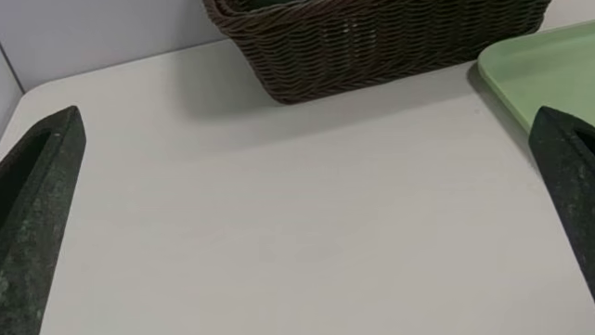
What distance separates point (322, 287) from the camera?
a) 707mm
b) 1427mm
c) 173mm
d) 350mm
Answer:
d) 350mm
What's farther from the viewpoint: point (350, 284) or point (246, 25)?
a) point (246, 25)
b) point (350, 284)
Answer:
a) point (246, 25)
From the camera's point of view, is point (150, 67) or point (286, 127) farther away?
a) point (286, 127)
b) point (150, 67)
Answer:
b) point (150, 67)
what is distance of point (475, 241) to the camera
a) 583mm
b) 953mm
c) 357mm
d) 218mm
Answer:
c) 357mm
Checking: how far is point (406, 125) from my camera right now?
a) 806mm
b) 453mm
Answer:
b) 453mm
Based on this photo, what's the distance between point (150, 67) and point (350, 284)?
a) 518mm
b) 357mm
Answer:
b) 357mm
